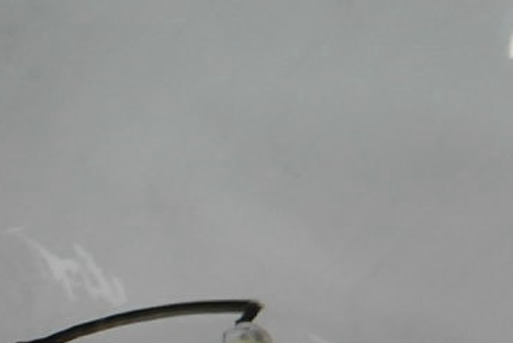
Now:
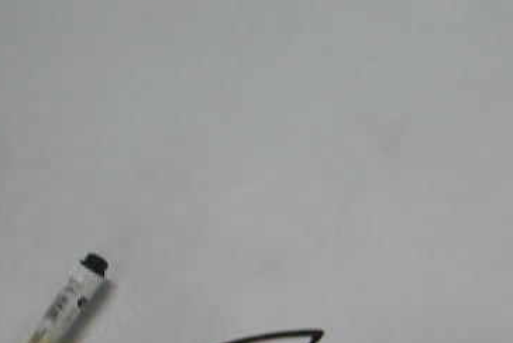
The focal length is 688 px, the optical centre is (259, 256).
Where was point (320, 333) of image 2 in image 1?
[255, 305]
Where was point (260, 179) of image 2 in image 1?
[137, 49]
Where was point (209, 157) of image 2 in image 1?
[50, 7]
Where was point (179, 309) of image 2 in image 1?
[28, 262]
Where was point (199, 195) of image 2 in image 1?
[40, 73]
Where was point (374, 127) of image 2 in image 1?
out of view
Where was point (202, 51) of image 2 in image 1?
out of view
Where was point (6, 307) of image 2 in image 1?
out of view
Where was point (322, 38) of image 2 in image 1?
out of view
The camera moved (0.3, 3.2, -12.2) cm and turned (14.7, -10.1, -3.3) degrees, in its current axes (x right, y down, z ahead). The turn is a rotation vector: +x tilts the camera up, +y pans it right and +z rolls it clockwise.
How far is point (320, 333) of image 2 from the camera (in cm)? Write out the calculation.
Match in image 1: (255, 305)
Lens distortion: small
With the camera's turn undone = (255, 305) rotated by (-14.7, 10.1, 3.3) degrees = (373, 496)
Shift in y = 496 - 333 = 163 px
Pixels from centre = 496 - 256 = 240 px
Depth = (focal length * move down - pixels from centre * move ahead) / shift = (688 * 3.2 - 240 * (-12.2)) / 163 = (2201.6 - (-2928)) / 163 = 5129.6 / 163 = 31.5 cm
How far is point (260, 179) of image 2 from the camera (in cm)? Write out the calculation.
Match in image 1: (137, 49)
Lens distortion: small
With the camera's turn undone = (137, 49) rotated by (-14.7, 10.1, 3.3) degrees = (269, 230)
Shift in y = 230 - 179 = 51 px
Pixels from centre = 230 - 256 = -26 px
Depth = (focal length * move down - pixels from centre * move ahead) / shift = (688 * 3.2 - (-26) * (-12.2)) / 51 = (2201.6 - 317.2) / 51 = 1884.4 / 51 = 36.9 cm
